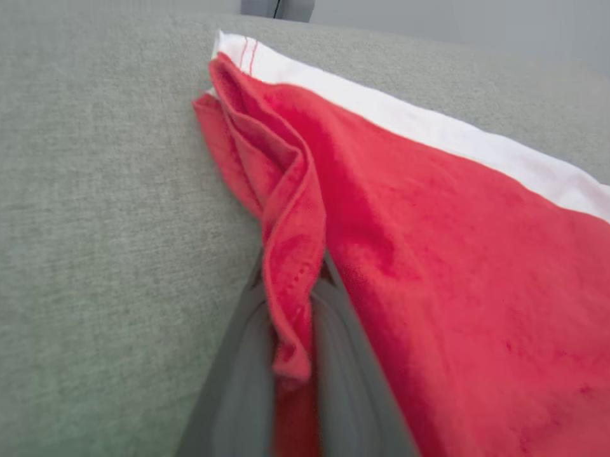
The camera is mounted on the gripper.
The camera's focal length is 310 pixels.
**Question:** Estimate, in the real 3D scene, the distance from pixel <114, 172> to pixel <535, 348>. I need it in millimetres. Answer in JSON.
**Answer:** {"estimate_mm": 175}

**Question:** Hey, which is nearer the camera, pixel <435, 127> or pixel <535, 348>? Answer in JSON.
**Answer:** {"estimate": "pixel <535, 348>"}

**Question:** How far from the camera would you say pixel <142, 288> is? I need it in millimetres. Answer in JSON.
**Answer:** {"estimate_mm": 96}

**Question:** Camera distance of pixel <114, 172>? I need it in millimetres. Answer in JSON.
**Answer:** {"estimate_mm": 109}

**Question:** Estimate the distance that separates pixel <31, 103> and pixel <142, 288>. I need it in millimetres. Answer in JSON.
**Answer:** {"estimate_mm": 86}

